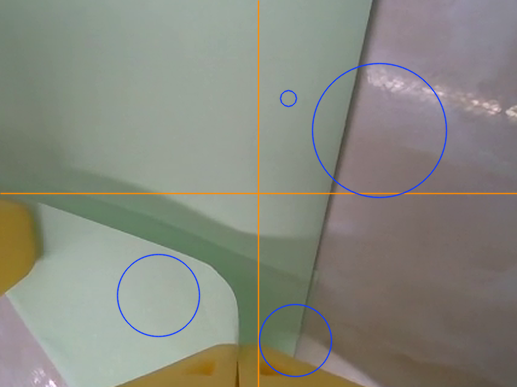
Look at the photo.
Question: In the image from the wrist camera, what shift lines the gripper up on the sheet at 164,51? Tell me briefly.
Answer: Shift it 1.7 centimetres to the left and 5.4 centimetres up.

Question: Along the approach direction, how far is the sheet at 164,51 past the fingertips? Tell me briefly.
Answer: About 4.1 centimetres along the axis.

